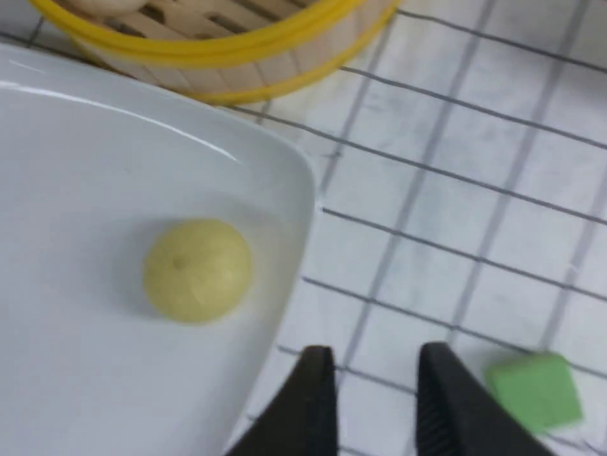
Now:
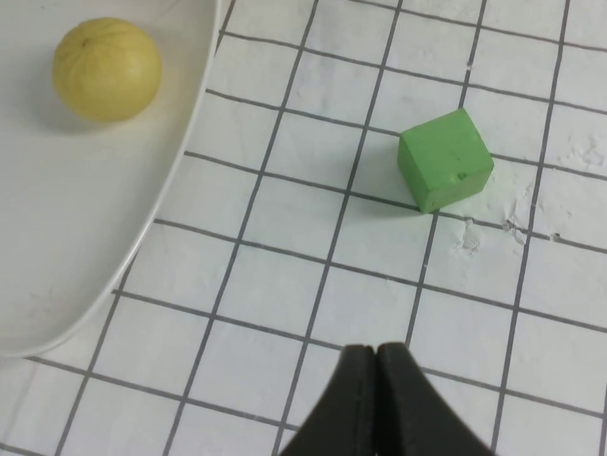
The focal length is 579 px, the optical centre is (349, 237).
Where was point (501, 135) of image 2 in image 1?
[593, 344]
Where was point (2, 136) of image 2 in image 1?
[97, 318]
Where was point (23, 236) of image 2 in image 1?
[123, 428]
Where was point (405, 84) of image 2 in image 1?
[502, 283]
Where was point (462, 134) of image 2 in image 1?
[561, 390]
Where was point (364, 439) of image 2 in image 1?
on the gripper
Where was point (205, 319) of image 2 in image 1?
out of view
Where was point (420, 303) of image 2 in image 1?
out of view
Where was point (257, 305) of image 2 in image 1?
out of view
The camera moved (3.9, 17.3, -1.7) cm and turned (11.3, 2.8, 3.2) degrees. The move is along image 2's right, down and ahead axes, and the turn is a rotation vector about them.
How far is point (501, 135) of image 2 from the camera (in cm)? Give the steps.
Same point in image 1: (593, 344)
Lens distortion: small
Without the rotation = (593, 344) rotated by (-11.3, -2.8, -3.2) degrees = (582, 451)
Parallax in y = 451 − 135 = 316 px
Pixels from centre = 451 − 237 = 214 px
Depth = (focal length × move down − pixels from centre × move ahead) / parallax = (579 × 17.3 − 214 × (-1.7)) / 316 = (10016.7 − (-363.8)) / 316 = 10380.5 / 316 = 32.8 cm
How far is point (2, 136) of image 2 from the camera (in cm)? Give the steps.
Same point in image 1: (97, 318)
Lens distortion: small
Without the rotation = (97, 318) rotated by (-11.3, -2.8, -3.2) degrees = (57, 459)
Parallax in y = 459 − 136 = 323 px
Pixels from centre = 459 − 237 = 222 px
Depth = (focal length × move down − pixels from centre × move ahead) / parallax = (579 × 17.3 − 222 × (-1.7)) / 323 = (10016.7 − (-377.4)) / 323 = 10394.1 / 323 = 32.2 cm
